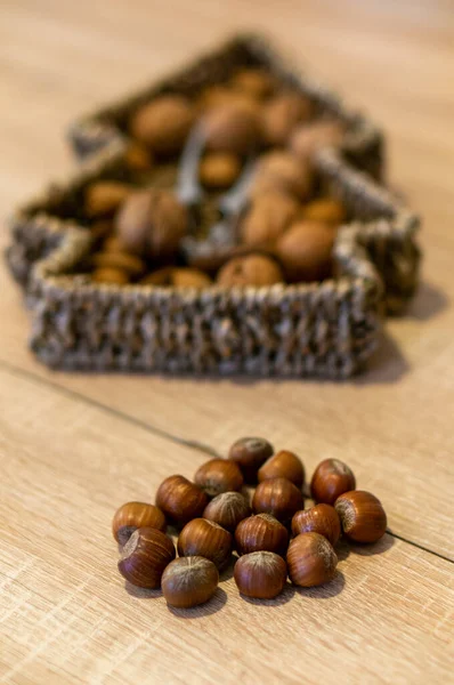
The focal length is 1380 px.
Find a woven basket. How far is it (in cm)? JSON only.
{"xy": [216, 312], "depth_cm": 62.4}
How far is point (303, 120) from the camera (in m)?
0.779
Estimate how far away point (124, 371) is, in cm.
65.3
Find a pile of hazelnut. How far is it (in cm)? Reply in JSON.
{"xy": [245, 526], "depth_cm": 54.4}
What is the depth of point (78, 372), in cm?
65.4
